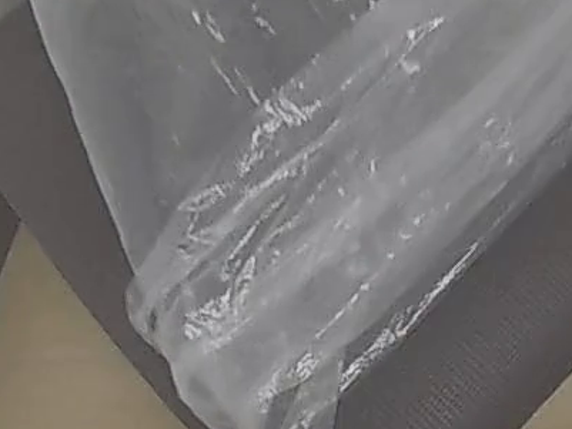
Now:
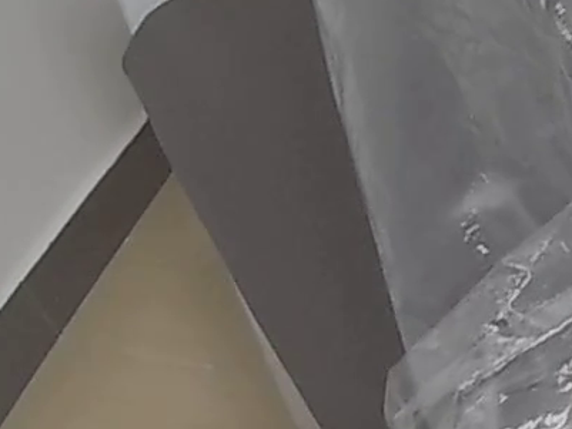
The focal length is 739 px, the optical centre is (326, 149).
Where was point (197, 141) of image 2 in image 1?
[11, 162]
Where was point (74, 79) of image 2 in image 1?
out of view
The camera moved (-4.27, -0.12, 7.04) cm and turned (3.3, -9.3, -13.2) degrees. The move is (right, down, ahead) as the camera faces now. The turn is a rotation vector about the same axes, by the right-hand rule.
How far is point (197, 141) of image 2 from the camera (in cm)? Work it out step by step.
In image 1: (11, 162)
Lens distortion: too large to triangulate
Depth by eye ≈ 26.1 cm
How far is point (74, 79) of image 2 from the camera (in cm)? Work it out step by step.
In image 1: out of view, so can't triangulate
Depth by eye ≈ 83.6 cm
